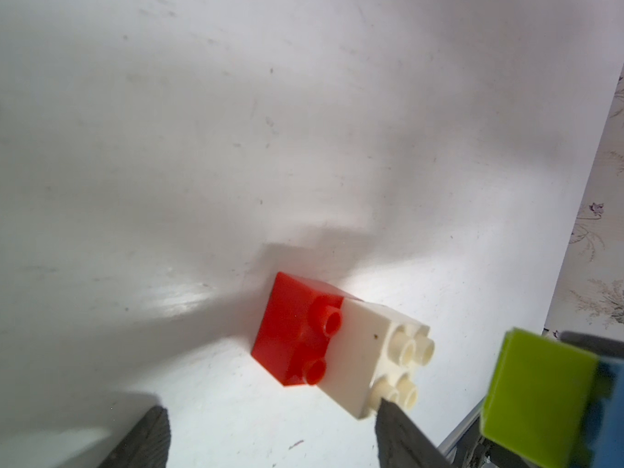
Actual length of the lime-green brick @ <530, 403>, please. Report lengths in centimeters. 3.1
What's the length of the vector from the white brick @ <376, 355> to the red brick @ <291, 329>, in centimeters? 2.7
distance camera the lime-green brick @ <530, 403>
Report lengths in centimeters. 8.5
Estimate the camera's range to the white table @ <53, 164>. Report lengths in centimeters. 6.2
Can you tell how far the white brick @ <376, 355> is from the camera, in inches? 3.7
